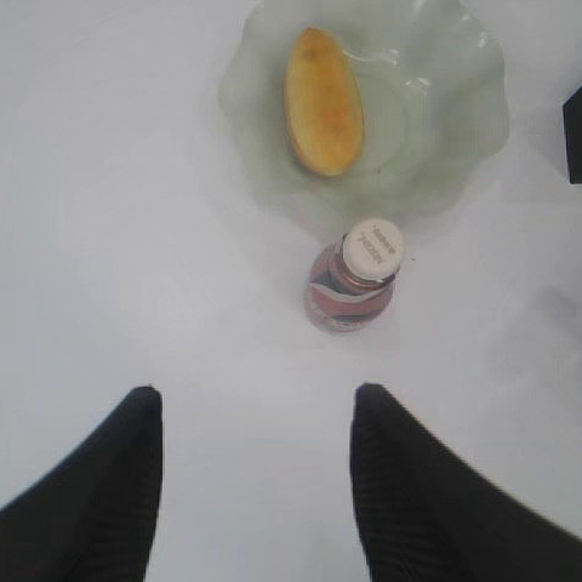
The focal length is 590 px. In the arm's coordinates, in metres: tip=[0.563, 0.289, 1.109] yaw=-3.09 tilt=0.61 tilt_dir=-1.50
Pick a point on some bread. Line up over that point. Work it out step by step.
Bread: at (324, 115)
Where the gripper would land: (255, 419)
Error right in the picture ≈ 0.050 m
Error up in the picture ≈ 0.219 m
Picture right, in the arm's axes = (cos(yaw), sin(yaw)) = (cos(-3.09), sin(-3.09)) = (-0.999, -0.052)
Picture up, in the arm's axes = (-sin(yaw), cos(yaw)) = (0.052, -0.999)
Move = error right × picture right + error up × picture up = 0.050 × (-0.999, -0.052) + 0.219 × (0.052, -0.999) = (-0.039, -0.221) m
Target = tip + move = (0.563, 0.289) + (-0.039, -0.221) = (0.524, 0.068) m
Length of the move = √((-0.039)² + (-0.221)²) = 0.224 m
Lined up before the move (within 0.02 m)? 0.224 ≥ 0.02, so no
